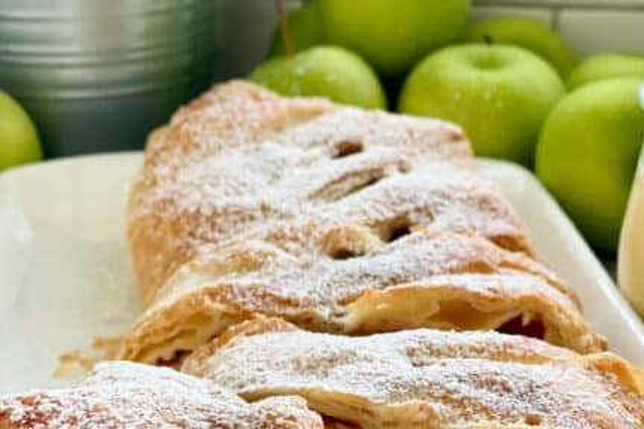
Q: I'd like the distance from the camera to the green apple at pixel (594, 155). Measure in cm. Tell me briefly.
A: Maybe 85.7 centimeters.
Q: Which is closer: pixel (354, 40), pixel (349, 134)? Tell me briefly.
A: It's pixel (349, 134).
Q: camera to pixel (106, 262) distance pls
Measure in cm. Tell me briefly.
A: Pixel (106, 262) sits about 84.3 centimeters away.
